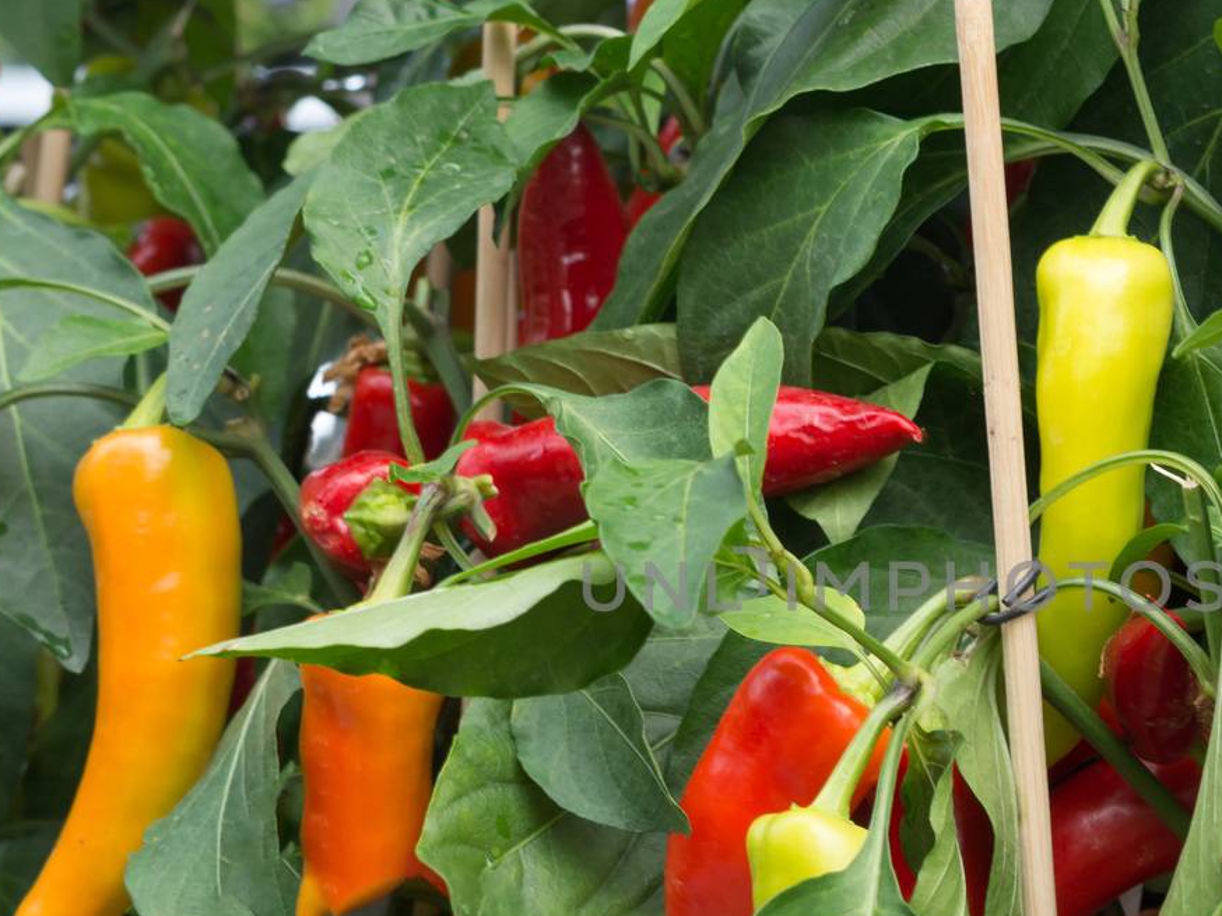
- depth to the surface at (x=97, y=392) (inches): 27.4
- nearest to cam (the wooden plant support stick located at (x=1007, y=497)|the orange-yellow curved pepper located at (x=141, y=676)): wooden plant support stick
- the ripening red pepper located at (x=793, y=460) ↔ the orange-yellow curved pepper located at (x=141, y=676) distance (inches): 6.4
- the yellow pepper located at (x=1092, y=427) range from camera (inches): 23.4
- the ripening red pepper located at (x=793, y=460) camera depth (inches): 24.1
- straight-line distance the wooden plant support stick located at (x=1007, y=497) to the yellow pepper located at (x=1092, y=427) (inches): 1.4
